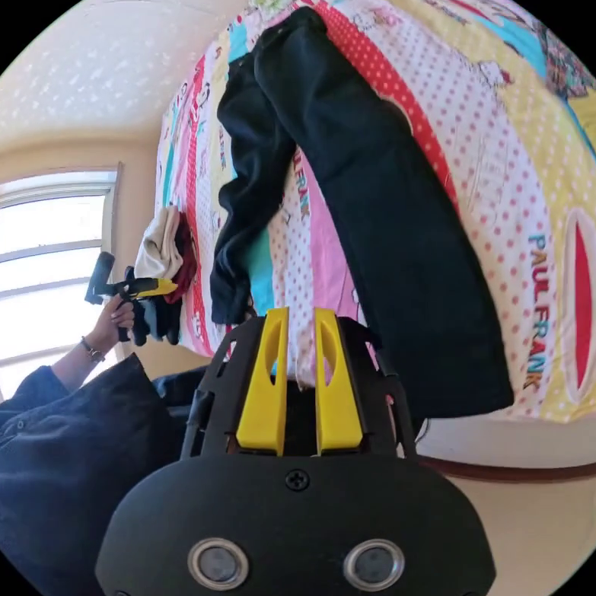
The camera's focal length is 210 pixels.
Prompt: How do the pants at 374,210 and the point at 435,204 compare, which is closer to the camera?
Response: the point at 435,204

